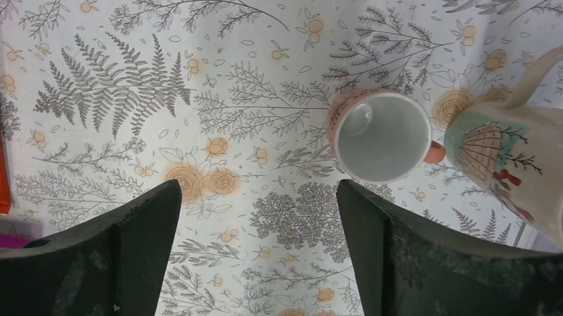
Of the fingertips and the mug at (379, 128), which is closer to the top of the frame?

the mug at (379, 128)

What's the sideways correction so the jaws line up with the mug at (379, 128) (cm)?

11.0 centimeters to the right

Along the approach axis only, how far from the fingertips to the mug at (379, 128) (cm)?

11.5 centimeters

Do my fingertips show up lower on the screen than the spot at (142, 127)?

yes

